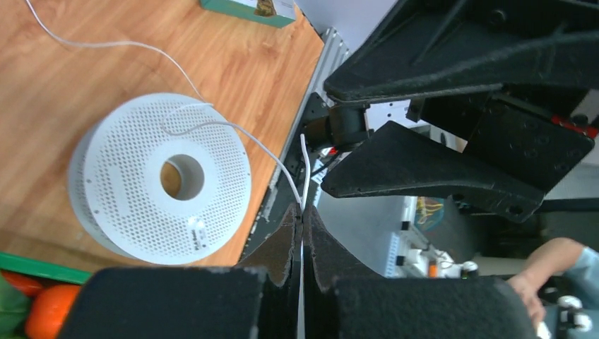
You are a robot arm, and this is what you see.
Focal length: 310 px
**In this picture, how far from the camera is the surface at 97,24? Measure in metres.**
About 0.366 m from the camera.

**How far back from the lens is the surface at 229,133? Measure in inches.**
The surface at 229,133 sits about 16.3 in away.

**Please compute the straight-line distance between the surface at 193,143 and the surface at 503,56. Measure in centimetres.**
I'd say 33.5 cm.

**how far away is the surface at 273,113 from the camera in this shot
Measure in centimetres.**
The surface at 273,113 sits about 57.3 cm away.

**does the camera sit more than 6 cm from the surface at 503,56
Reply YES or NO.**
YES

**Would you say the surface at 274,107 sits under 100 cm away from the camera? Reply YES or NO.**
YES

